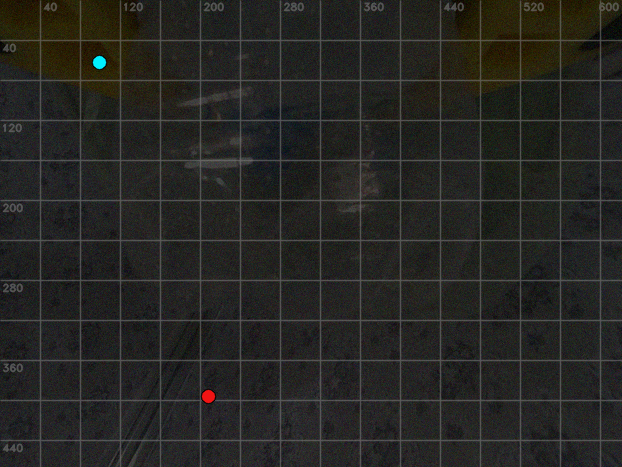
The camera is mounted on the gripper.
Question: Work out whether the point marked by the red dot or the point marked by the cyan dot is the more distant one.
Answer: That would be the point marked by the red dot.

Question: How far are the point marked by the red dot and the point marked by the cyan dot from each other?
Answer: 49.7 centimeters

